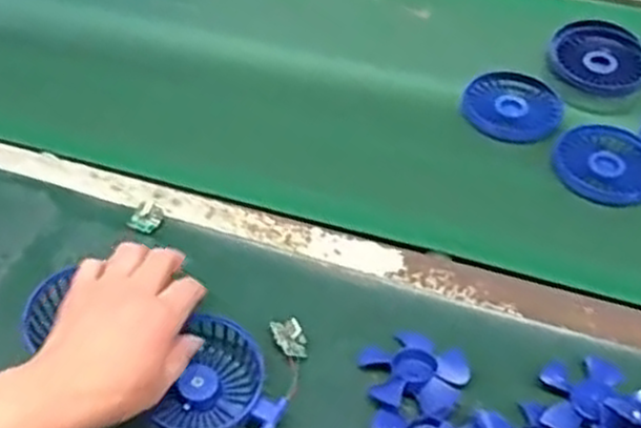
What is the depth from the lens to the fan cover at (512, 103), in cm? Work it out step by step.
Edge pixels: (460, 108), (564, 109)
True size across the line of sight ≈ 9.7 cm
Apparent size = sqrt((564 - 460)^2 + (109 - 108)^2) = 104 px
Focal length ≈ 820 px
Depth = focal length * true size / apparent size = 820 * 9.7 / 104 = 76.5 cm
